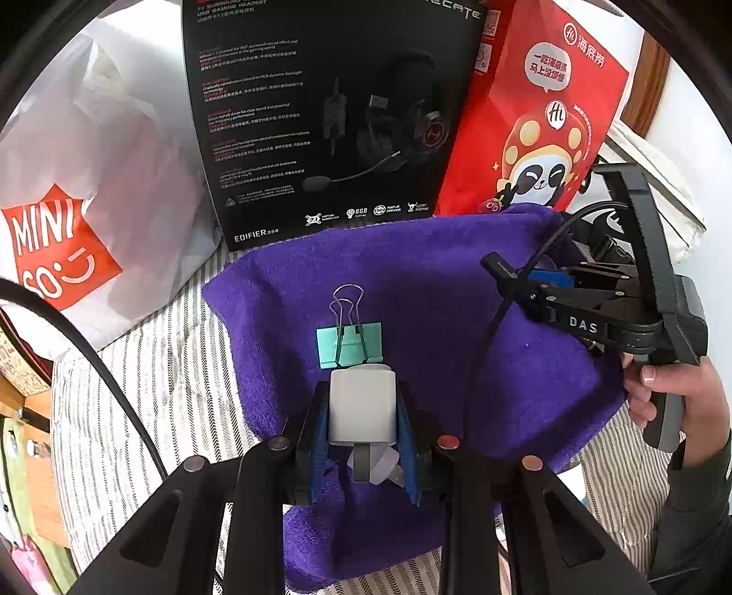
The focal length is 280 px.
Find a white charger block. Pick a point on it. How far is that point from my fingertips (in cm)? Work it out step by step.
Where the fingertips would meet: at (360, 390), depth ≈ 13.1 cm
White charger block: at (362, 391), depth ≈ 10.2 cm
Ahead = object depth - fingertip depth = 10.2 - 13.1 = -2.9 cm
Right of the fingertips ≈ 0.1 cm
Down from the fingertips ≈ -0.7 cm
Total distance = sqrt(ahead^2 + right^2 + down^2) = sqrt((-2.9)^2 + 0.1^2 + (-0.7)^2) = 3.0 cm
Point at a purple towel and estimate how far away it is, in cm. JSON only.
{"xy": [542, 397], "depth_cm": 18.0}
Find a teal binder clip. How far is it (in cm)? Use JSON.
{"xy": [354, 343], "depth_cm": 17.7}
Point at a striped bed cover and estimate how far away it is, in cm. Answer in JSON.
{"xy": [174, 366], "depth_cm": 17.5}
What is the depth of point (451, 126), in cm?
19.0
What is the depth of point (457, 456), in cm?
6.7
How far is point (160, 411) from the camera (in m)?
0.156
